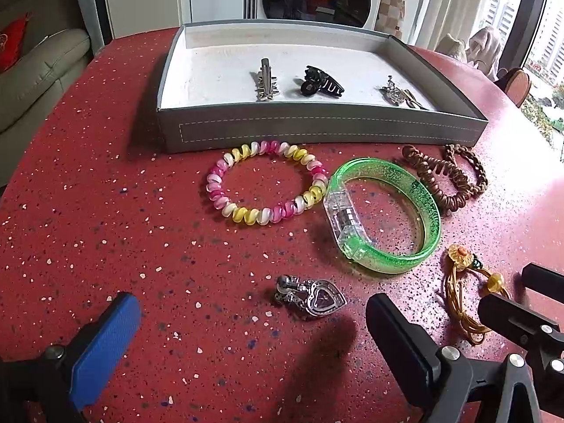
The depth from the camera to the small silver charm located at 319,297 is 12cm.
